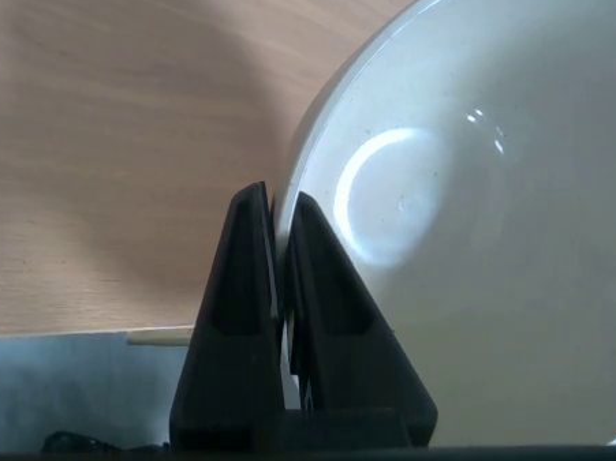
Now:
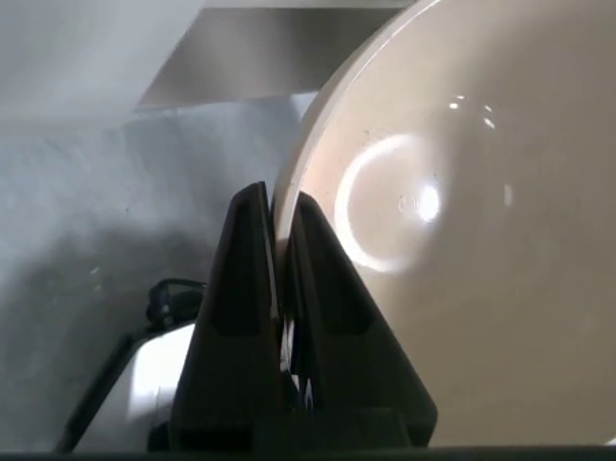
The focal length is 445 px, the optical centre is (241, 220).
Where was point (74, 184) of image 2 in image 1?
[3, 358]
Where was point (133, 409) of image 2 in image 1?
out of view
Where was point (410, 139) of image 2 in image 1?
moved
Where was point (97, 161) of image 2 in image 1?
[30, 340]
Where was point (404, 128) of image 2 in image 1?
moved
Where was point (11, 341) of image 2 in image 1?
out of view
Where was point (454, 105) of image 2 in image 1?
moved
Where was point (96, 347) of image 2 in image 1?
out of view
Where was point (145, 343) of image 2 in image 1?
out of view
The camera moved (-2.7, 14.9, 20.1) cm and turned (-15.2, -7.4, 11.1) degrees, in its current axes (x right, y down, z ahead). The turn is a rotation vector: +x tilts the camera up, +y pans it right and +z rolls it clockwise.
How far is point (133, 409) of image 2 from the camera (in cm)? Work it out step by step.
In image 1: out of view, so can't triangulate
Depth ≈ 48.9 cm
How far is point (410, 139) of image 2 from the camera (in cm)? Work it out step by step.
In image 1: it moved, so can't triangulate
Depth ≈ 15.6 cm
